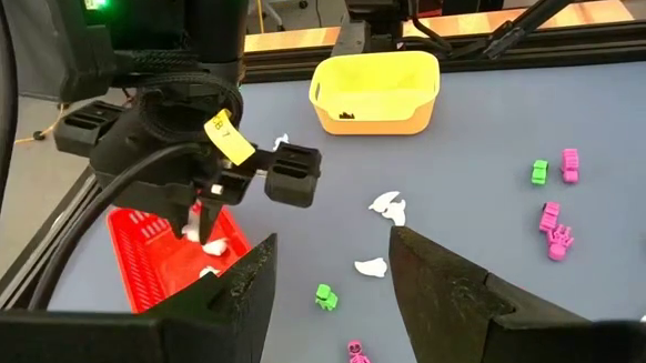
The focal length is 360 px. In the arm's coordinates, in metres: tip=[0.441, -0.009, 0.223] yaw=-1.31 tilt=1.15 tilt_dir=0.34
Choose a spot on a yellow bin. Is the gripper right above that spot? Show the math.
Yellow bin: at (373, 92)
Spot straight below the gripper: below the image
Error right in the image ≈ 0.070 m
Error up in the image ≈ 0.393 m
Image right, in the arm's axes = (cos(yaw), sin(yaw)) = (cos(-1.31), sin(-1.31)) = (0.258, -0.966)
Image up, in the arm's axes = (-sin(yaw), cos(yaw)) = (0.966, 0.258)
Move = error right * image right + error up * image up = 0.070 * (0.258, -0.966) + 0.393 * (0.966, 0.258) = (0.398, 0.034) m
Goal = tip + move = (0.441, -0.009) + (0.398, 0.034) = (0.839, 0.025) m
Length of the move = sqrt(0.398^2 + 0.034^2) = 0.399 m
Lined up (within 0.02 m)? 0.399 >= 0.02, so no
